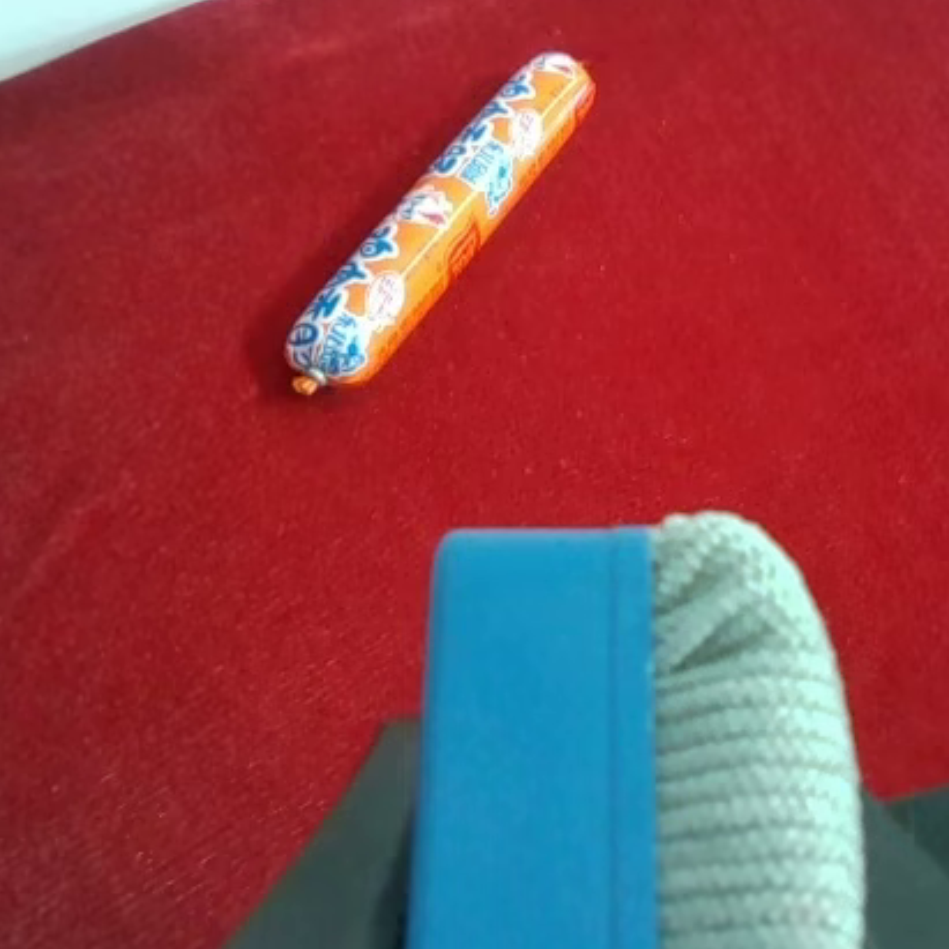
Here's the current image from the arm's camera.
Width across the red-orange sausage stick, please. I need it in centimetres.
3.0

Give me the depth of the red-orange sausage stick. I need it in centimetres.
44.5

